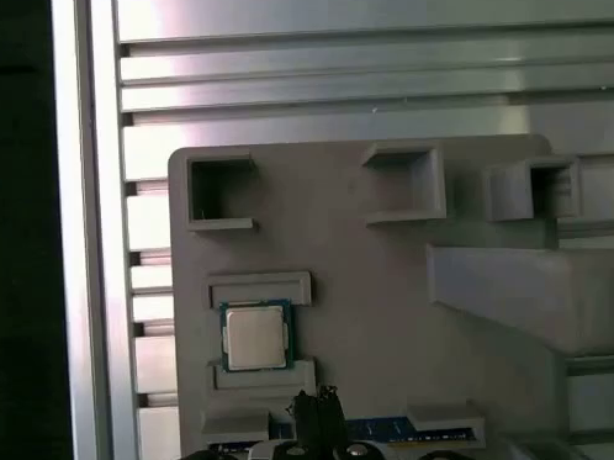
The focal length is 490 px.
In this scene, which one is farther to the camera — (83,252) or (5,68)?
(5,68)

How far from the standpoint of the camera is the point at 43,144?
111.4 centimetres

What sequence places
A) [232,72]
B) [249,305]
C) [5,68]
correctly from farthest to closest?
[5,68] → [232,72] → [249,305]

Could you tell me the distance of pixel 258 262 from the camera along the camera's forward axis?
0.271m

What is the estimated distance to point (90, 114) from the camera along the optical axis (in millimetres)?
278

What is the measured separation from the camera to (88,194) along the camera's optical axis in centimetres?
27.5

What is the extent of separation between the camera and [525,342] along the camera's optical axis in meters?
0.281

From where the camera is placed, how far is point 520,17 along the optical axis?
11.42 inches

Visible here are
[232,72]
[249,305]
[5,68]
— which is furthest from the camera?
[5,68]

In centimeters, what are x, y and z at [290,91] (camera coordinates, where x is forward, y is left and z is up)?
(28.1, 1.0, 8.0)

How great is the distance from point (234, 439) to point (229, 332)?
5.3cm

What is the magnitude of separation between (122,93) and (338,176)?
0.437 ft

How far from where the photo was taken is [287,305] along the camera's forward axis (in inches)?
10.27

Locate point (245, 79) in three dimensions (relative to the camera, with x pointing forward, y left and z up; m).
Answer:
(0.280, 0.035, 0.087)

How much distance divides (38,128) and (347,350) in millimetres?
1107

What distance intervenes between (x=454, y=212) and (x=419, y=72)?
0.085 metres

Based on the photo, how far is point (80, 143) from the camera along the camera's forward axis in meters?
0.273

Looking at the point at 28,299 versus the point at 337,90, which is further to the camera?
the point at 28,299

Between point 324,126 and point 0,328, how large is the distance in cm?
112.7

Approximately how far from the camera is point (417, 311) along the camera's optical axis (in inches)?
10.88

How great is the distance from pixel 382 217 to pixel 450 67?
0.113 m

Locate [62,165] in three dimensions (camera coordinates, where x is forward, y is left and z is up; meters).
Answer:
(0.271, 0.140, 0.037)

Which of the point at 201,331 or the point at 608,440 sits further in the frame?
the point at 608,440
